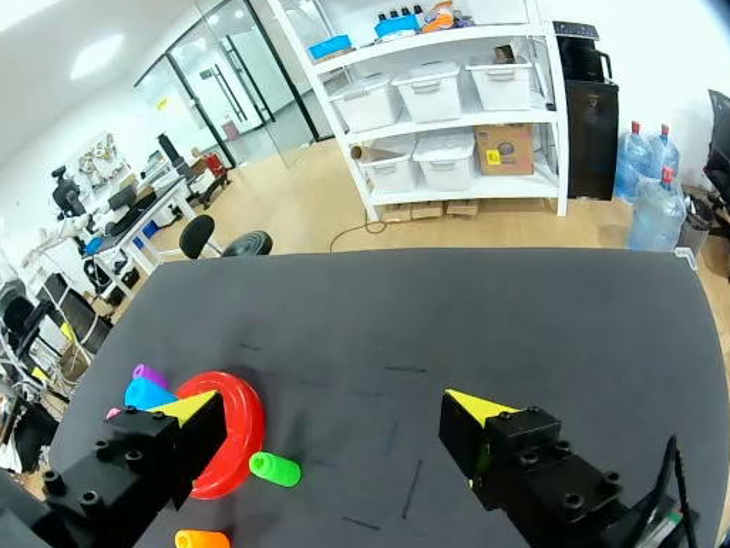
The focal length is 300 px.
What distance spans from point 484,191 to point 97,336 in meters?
2.756

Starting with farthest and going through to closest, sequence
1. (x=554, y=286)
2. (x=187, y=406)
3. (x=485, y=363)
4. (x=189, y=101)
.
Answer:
(x=189, y=101) → (x=554, y=286) → (x=485, y=363) → (x=187, y=406)

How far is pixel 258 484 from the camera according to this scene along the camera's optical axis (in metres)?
0.242

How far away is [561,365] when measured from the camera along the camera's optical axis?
0.234 m

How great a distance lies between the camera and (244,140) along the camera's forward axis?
3.567 metres

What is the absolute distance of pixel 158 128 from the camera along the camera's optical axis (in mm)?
3403

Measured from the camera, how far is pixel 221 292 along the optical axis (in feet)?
1.688

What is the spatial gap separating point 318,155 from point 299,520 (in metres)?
3.236

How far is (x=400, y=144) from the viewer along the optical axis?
59.37 inches

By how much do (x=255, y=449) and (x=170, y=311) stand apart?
0.418 metres

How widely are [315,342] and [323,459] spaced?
0.483 feet

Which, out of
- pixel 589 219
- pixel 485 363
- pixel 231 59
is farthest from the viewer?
pixel 231 59

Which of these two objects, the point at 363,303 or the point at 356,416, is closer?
the point at 356,416

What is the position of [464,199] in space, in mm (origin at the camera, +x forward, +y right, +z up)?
(1546, 543, 405)

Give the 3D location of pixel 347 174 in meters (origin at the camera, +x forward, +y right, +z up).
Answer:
(2.424, -0.134, 0.835)

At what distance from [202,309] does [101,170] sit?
4.430m

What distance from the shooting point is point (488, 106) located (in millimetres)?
1093

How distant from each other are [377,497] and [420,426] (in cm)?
7.7

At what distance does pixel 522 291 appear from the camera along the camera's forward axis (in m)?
0.309

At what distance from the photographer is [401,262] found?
1.339ft

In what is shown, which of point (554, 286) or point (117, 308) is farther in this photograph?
point (117, 308)

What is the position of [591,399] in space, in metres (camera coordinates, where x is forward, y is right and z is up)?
(0.198, 0.208, -0.108)
